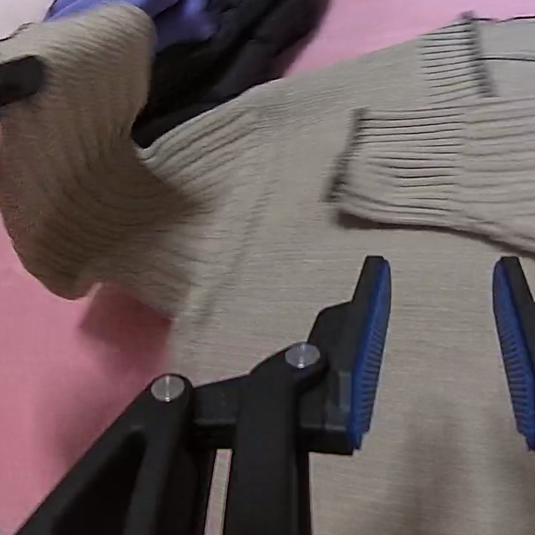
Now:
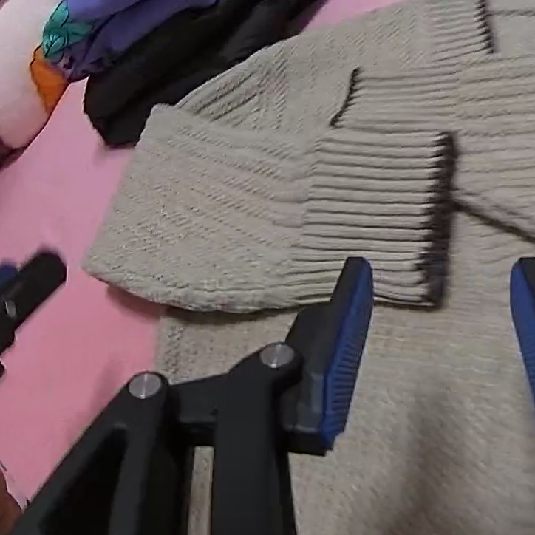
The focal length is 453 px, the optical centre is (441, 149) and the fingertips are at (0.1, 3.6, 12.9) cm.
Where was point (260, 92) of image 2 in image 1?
[256, 129]
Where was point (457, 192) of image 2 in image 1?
[476, 222]
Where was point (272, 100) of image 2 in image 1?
[271, 137]
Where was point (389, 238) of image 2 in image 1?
[407, 263]
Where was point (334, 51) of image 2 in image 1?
[332, 91]
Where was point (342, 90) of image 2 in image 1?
[344, 129]
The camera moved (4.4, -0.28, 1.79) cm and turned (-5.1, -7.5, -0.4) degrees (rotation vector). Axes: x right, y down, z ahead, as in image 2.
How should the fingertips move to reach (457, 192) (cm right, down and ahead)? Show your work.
In image 1: (476, 222)
Lens distortion: small
With the camera's turn undone = (476, 222) rotated by (5.1, 7.5, 0.4) degrees = (536, 182)
Parallax in x = 536 − 457 = 79 px
Pixels from centre = 536 − 441 = 95 px
Depth = (focal length × move right − pixels from centre × move ahead) / parallax = (453 × 4.4 − 95 × 1.79) / 79 = (1993.2 − 170.05) / 79 = 1823.15 / 79 = 23.1 cm
Right of the camera = (x − centre x) × depth / focal length = (457 − 441) × 23.1 / 453 = 0.8 cm
Down from the camera = (y − centre y) × depth / focal length = (192 − 149) × 23.1 / 453 = 2.2 cm
From the fingertips = (right, down, depth) − fingertips = (0.8, 2.2, 23.1) − (0.1, 3.6, 12.9) = (0.7, -1.4, 10.2) cm
Is that point where the fingertips would close? no
